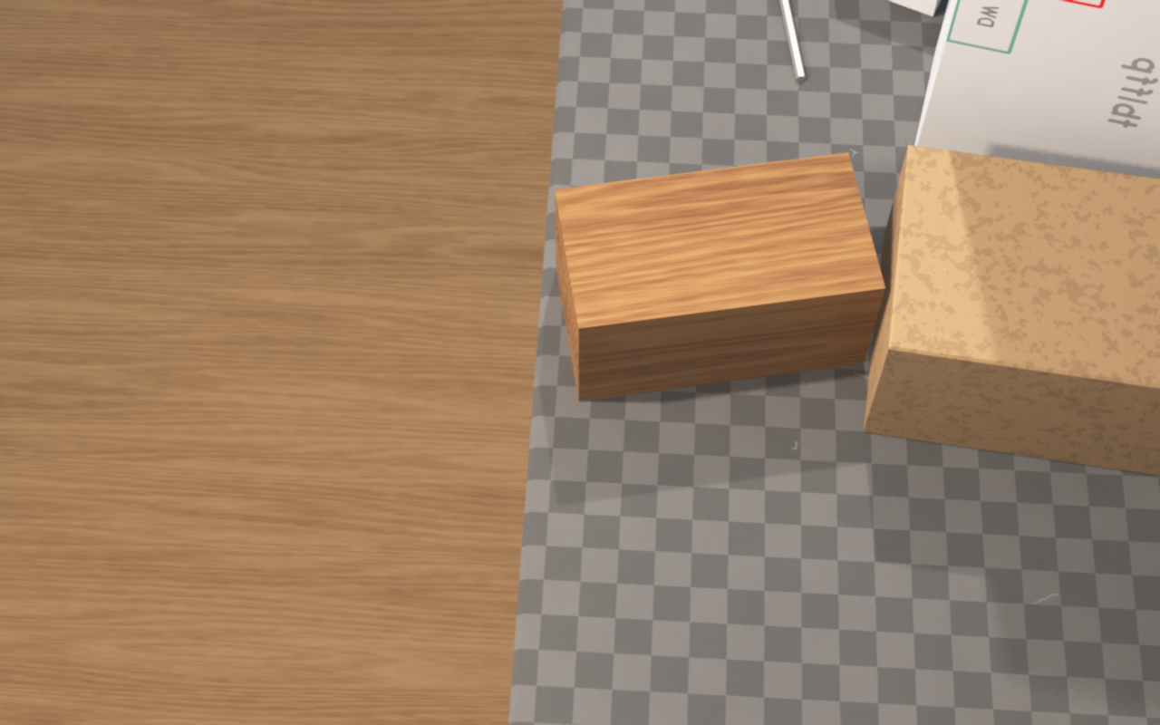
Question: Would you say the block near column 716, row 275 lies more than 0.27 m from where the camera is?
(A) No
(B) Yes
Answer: (B)

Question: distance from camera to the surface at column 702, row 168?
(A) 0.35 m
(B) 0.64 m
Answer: (B)

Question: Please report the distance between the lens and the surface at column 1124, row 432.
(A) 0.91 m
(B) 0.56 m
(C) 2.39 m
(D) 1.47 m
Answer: (B)

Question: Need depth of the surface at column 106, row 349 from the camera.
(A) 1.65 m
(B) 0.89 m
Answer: (A)

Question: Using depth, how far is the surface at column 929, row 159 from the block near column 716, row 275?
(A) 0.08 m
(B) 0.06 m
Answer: (A)

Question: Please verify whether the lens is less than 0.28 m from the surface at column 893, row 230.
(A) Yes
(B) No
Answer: (B)

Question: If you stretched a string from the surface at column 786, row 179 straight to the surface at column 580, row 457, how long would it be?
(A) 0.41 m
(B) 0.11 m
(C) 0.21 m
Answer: (B)

